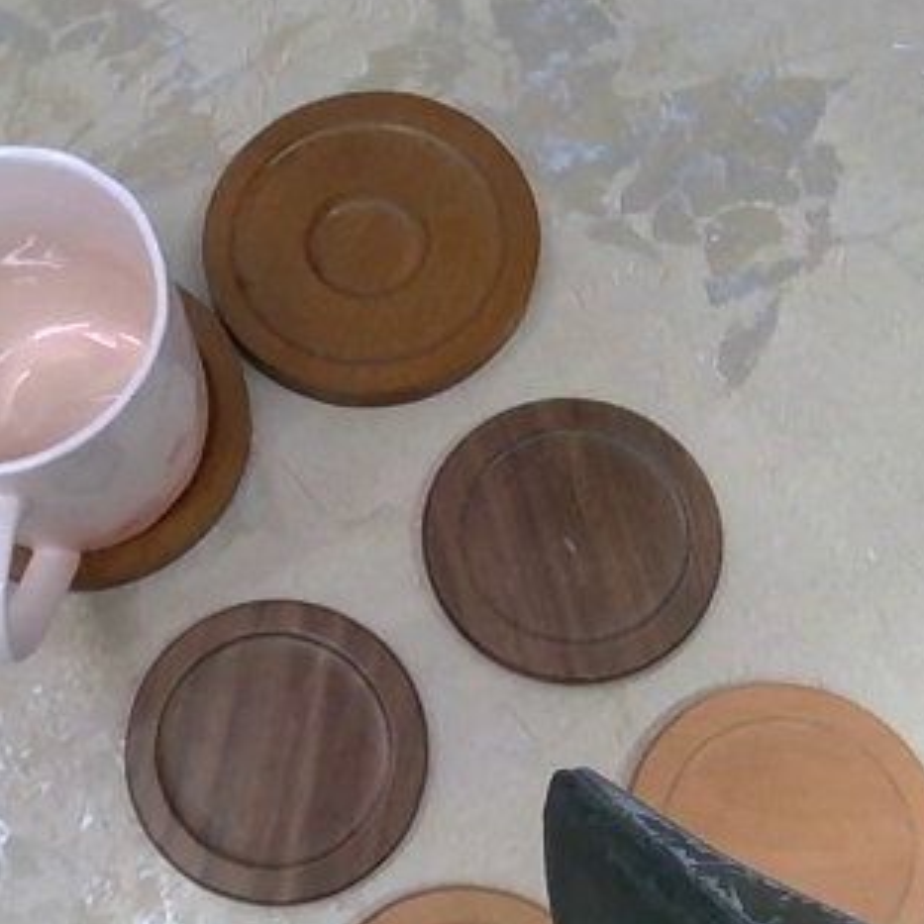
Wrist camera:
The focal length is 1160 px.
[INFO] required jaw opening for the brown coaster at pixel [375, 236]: 10.9cm
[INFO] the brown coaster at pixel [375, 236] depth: 37.7cm
